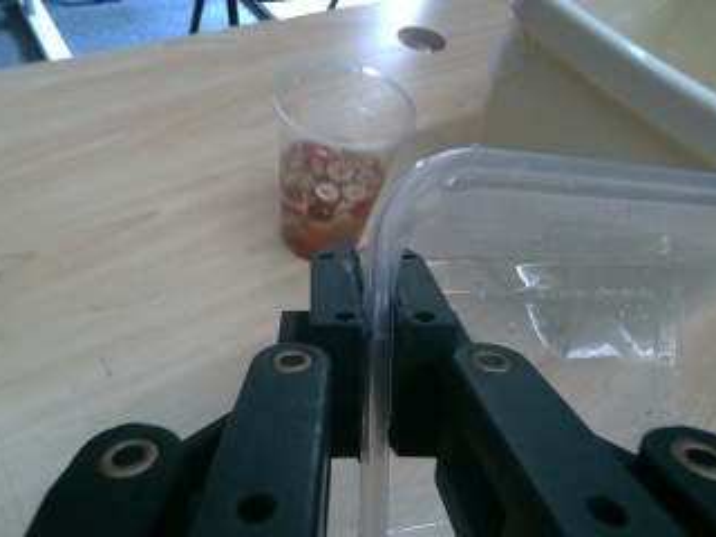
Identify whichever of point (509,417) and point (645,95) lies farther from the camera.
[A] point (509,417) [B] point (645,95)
[B]
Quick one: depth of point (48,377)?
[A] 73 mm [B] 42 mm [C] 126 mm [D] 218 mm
[D]
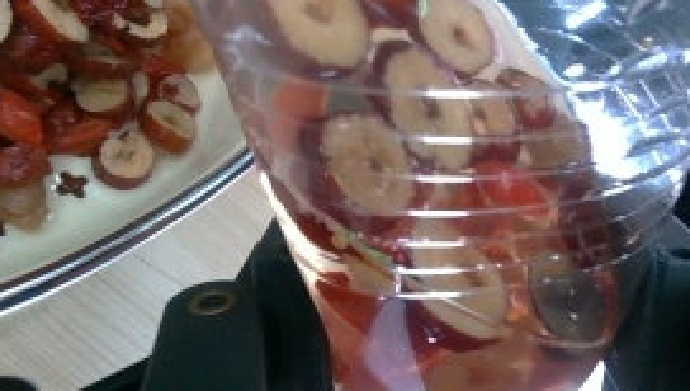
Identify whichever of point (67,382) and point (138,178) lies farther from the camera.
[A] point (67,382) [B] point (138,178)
[A]
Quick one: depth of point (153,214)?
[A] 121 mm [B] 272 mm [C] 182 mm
[A]
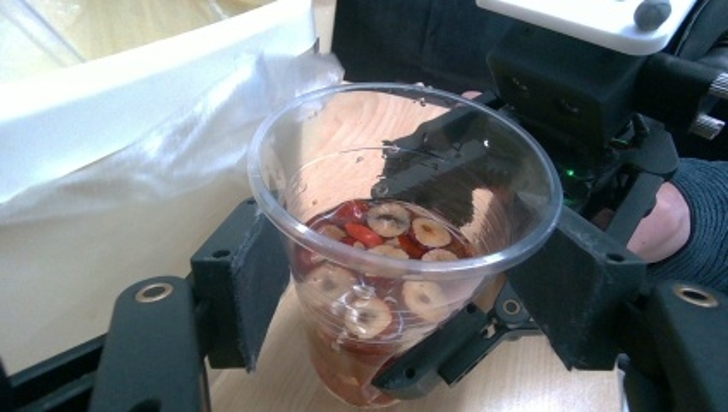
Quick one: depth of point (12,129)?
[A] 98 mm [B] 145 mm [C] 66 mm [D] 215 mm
[C]
